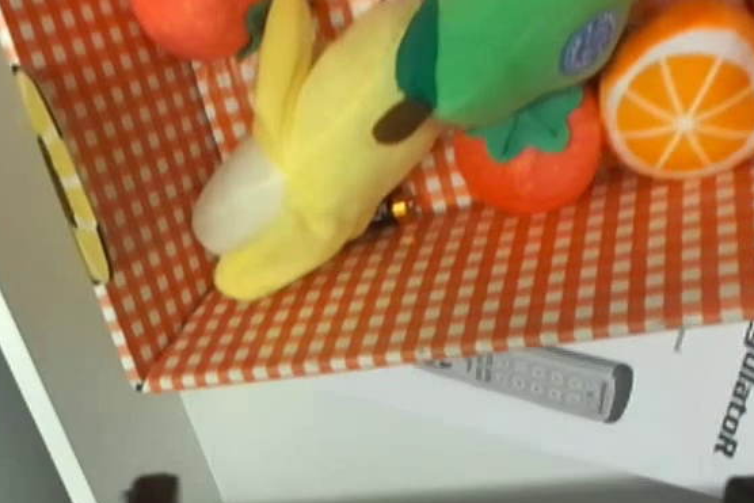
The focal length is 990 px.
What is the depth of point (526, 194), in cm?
34.6
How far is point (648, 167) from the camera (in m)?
0.337
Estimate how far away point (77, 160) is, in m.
0.360
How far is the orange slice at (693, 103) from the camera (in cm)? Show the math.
Real size ≈ 5.5 cm
Edges: (653, 16), (725, 171)
Size in pixels = √((725 - 653)² + (171 - 16)²) = 171 px
Distance = focal length × real size / size in pixels = 990 × 5.5 / 171 = 31.8 cm
